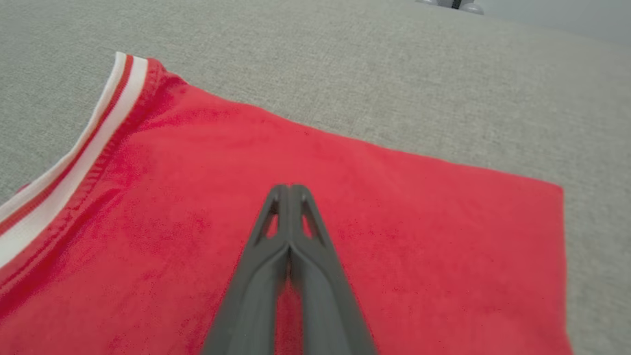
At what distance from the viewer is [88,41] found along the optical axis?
240mm

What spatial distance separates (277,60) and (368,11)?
0.107 m

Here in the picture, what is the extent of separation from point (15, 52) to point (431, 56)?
1.013ft

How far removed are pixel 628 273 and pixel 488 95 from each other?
0.371ft

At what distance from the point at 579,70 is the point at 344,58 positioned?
0.157 m

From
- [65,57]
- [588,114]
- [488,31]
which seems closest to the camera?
[588,114]

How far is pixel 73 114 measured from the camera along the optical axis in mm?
190

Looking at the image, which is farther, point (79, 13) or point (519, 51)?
point (79, 13)

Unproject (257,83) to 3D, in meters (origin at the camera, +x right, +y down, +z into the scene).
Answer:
(-0.036, -0.059, 0.209)

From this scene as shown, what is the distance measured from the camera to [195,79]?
21.1cm

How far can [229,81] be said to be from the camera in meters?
0.210

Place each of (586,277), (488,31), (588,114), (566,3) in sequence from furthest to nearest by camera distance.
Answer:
(566,3), (488,31), (588,114), (586,277)

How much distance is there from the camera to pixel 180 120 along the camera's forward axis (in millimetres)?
155

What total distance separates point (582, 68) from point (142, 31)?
0.317m

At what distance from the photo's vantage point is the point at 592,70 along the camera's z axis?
0.231m

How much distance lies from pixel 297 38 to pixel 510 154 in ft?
0.525

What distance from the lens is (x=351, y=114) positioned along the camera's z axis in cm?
19.2

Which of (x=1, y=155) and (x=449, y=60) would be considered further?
(x=449, y=60)

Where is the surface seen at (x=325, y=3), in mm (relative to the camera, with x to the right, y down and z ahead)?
(8, -150, 290)

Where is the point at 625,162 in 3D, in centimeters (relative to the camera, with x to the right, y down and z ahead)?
(15.7, -0.7, 17.5)

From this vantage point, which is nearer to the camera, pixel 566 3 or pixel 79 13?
pixel 79 13

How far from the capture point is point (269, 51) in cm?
23.2

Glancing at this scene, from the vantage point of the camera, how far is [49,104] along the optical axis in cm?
19.6
